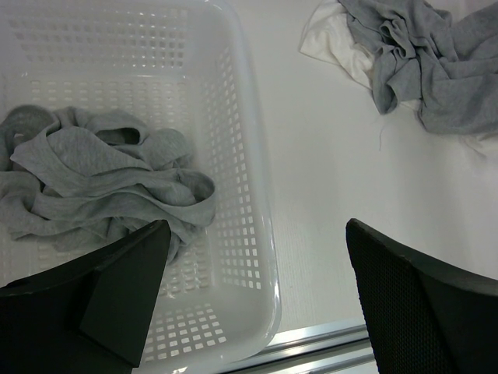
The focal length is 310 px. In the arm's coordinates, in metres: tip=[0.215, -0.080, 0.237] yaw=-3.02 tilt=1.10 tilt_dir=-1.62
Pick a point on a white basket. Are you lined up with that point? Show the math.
White basket: pixel (234, 47)
Going straight down, the gripper lands at: (196, 240)
Gap right in the image ≈ 0.018 m
Gap up in the image ≈ 0.188 m
Image right, in the arm's axes = (cos(yaw), sin(yaw)) = (cos(-3.02), sin(-3.02)) = (-0.993, -0.121)
Image up, in the arm's axes = (-sin(yaw), cos(yaw)) = (0.121, -0.993)
Move = gap right * image right + gap up * image up = 0.018 * (-0.993, -0.121) + 0.188 * (0.121, -0.993) = (0.005, -0.189) m
Target = tip + move = (0.215, -0.080) + (0.005, -0.189) = (0.220, -0.269) m
Length of the move = sqrt(0.005^2 + (-0.189)^2) = 0.189 m
Lined up (within 0.02 m)? 0.189 >= 0.02, so no
